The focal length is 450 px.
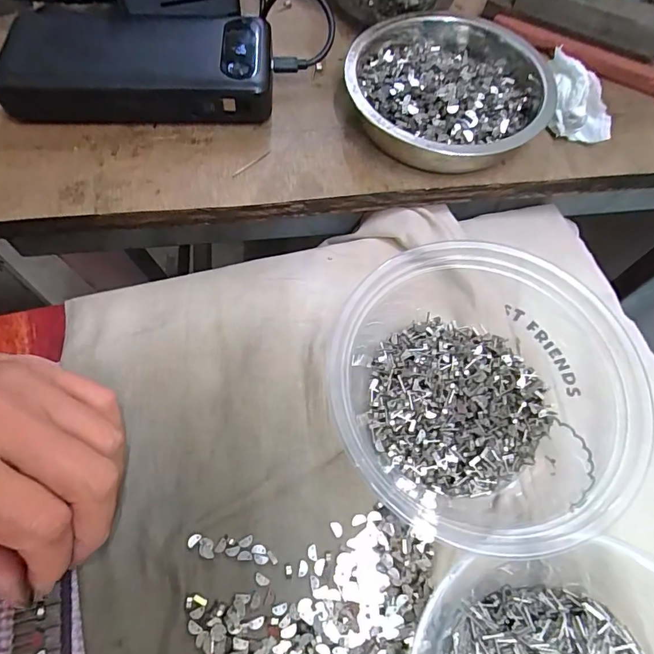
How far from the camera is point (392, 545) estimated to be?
20.5 centimetres

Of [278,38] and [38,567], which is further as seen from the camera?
[278,38]

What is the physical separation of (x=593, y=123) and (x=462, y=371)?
177mm

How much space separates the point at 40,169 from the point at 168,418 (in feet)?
0.533

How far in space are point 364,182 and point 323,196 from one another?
26 mm

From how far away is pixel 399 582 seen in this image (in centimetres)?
19.8

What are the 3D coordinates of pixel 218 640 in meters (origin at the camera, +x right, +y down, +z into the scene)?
(-0.044, 0.129, 0.186)

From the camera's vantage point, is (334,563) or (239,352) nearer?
(334,563)

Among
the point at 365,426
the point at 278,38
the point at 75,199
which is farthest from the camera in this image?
the point at 278,38

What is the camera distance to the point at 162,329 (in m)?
0.249

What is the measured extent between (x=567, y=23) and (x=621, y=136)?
8.7 centimetres

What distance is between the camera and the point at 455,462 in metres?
0.222

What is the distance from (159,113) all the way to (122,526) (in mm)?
224

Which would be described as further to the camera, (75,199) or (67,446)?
(75,199)

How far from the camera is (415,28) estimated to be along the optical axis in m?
0.294

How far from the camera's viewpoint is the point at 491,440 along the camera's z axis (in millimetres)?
225

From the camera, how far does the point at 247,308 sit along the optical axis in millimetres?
256

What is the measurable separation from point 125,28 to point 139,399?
22.5cm

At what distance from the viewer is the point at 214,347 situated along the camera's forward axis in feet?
0.802

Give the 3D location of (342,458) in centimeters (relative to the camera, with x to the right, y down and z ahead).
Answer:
(0.8, 6.4, 22.0)

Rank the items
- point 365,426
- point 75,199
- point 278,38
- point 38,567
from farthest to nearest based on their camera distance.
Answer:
1. point 278,38
2. point 75,199
3. point 365,426
4. point 38,567

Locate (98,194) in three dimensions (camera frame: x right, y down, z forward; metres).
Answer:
(-0.127, -0.073, 0.252)

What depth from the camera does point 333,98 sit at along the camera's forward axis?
0.959ft
